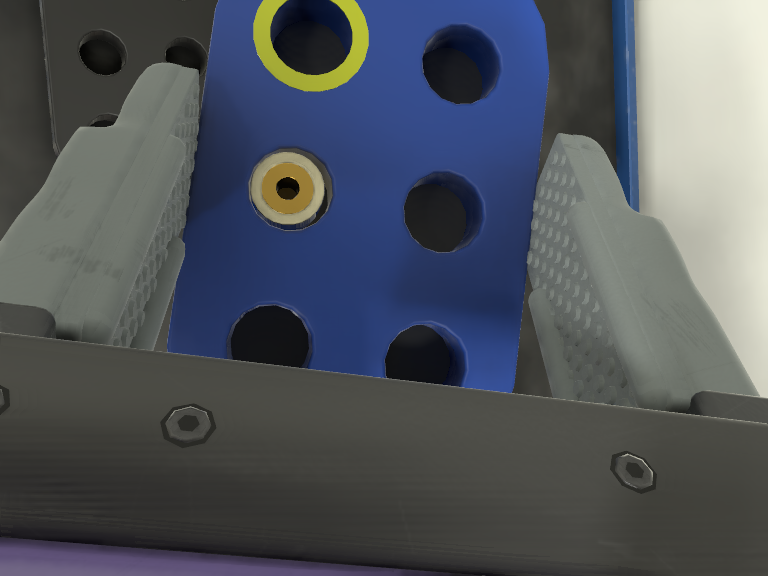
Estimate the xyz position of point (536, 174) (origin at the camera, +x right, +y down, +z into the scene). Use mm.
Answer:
(35, -26, 154)

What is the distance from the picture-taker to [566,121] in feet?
1.38

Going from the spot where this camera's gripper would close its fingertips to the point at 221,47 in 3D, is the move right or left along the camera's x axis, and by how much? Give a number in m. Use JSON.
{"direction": "left", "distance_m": 0.032}

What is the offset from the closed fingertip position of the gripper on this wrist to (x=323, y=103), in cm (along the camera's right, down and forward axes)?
(-1.1, -1.1, -0.4)

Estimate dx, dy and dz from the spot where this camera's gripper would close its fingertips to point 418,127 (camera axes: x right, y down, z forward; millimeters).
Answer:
(10, -7, -1)

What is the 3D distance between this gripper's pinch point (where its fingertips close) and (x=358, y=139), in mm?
6

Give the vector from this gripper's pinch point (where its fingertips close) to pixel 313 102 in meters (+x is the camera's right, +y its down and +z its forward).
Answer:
(-0.013, -0.011, -0.004)

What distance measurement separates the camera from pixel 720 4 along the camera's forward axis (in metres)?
0.40

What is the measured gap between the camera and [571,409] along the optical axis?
72 mm

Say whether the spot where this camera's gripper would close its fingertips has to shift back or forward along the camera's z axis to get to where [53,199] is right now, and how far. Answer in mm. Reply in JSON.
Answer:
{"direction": "back", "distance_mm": 54}

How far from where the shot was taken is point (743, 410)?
8.9cm

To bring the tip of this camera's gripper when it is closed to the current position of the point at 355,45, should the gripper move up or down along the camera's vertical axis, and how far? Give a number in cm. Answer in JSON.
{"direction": "up", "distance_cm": 2.4}

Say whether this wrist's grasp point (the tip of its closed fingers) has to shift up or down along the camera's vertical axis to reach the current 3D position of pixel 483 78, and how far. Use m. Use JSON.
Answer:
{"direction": "up", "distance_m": 0.022}

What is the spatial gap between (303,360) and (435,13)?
84 mm

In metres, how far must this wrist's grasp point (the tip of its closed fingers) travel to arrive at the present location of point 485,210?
0.03

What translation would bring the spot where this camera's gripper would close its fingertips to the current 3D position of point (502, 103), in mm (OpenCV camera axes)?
(29, -13, 3)

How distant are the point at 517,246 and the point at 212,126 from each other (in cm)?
7.1

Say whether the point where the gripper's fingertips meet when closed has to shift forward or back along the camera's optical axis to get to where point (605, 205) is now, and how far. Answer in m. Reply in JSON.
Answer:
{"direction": "back", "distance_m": 0.024}

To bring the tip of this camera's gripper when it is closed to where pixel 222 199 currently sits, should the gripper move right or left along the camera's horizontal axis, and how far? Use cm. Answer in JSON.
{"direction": "left", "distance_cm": 3.2}

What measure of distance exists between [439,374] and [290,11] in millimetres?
91
